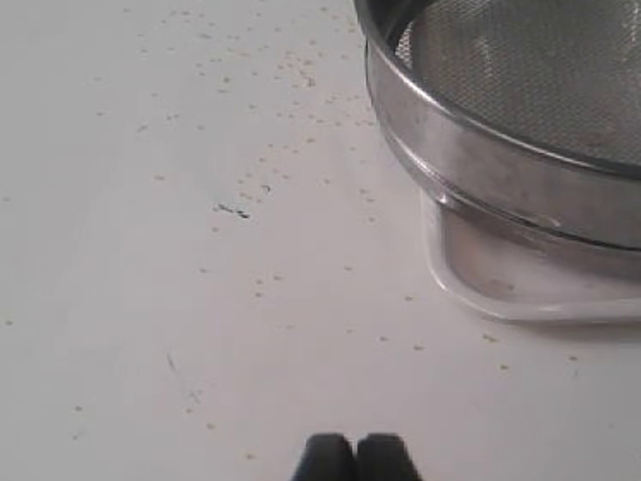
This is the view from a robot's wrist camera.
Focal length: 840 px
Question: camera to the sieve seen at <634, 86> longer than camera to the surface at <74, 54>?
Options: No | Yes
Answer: No

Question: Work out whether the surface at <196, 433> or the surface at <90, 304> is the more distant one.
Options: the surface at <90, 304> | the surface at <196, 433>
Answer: the surface at <90, 304>

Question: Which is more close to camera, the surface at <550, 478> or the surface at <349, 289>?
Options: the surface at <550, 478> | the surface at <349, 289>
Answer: the surface at <550, 478>

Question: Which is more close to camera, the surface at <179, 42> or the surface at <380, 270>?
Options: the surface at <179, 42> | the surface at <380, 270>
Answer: the surface at <380, 270>

